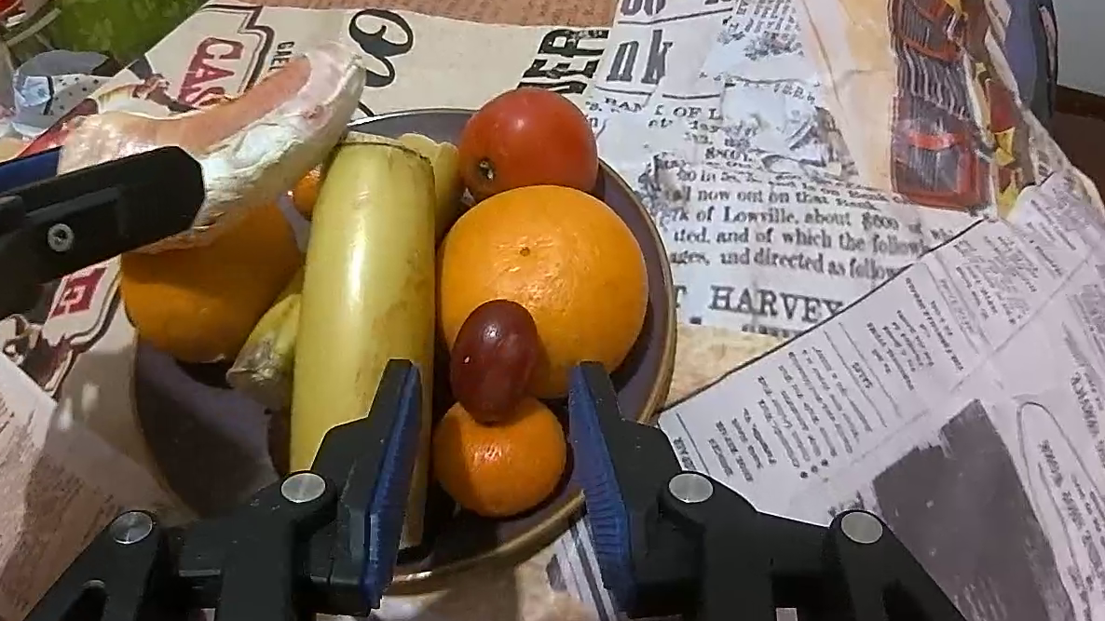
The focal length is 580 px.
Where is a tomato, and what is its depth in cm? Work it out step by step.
Position in the image: (528, 146)
Edge pixels: (457, 148), (594, 136)
Span in the image = √((594 - 457)² + (148 - 136)²) = 138 px
Actual span ≈ 4.7 cm
Distance from the camera = focal length × actual span / span in the image = 580 × 4.7 / 138 = 19.8 cm
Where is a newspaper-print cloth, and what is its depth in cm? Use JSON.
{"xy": [927, 332], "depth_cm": 15.3}
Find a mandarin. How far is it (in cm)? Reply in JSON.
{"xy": [498, 458], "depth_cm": 13.3}
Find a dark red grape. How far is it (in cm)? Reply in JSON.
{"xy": [496, 360], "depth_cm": 12.9}
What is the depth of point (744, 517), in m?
0.069
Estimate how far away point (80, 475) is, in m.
0.172
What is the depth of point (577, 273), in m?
0.145
